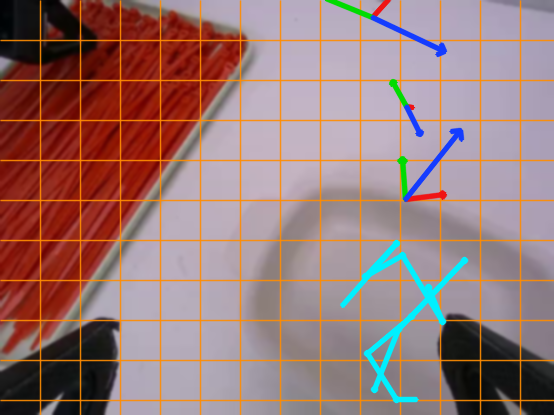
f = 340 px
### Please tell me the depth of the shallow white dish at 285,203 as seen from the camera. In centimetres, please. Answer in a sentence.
It's 24.4 cm away.

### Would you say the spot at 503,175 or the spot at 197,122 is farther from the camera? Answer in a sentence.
I'd go with the spot at 197,122.

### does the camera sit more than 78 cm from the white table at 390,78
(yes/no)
no

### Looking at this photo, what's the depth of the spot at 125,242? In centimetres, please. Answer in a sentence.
It's roughly 29.4 cm from the lens.

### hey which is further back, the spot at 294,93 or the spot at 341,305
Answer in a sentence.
The spot at 294,93 is further.

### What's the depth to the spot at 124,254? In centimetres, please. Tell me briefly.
Depth: 29.0 cm.

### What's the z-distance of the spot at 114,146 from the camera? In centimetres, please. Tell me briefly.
31.8 cm.

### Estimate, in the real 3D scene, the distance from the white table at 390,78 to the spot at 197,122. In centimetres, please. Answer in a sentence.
I'd say 18.9 cm.

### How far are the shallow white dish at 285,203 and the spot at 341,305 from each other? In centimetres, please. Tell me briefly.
Just about 8.5 cm.

